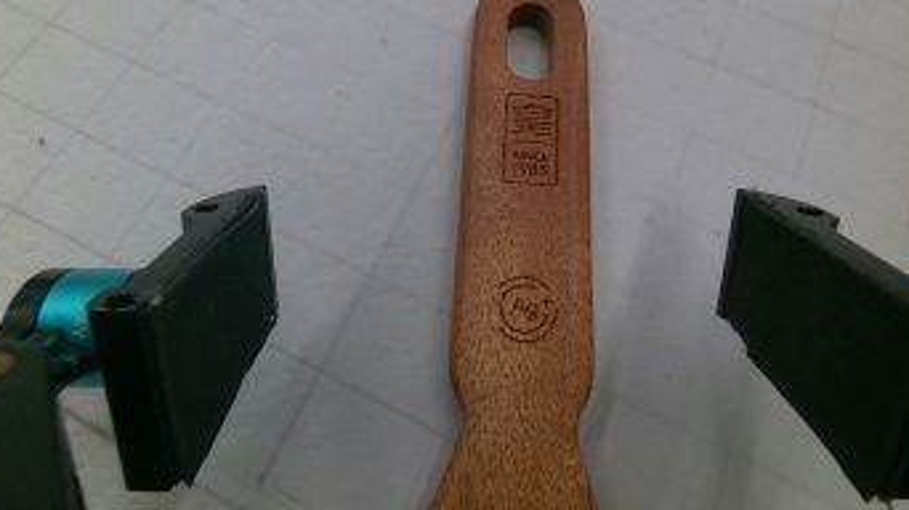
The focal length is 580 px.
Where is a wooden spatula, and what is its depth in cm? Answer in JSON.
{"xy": [522, 301], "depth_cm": 10.4}
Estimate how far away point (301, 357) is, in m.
0.105
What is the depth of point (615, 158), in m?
0.123
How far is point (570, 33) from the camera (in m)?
0.127
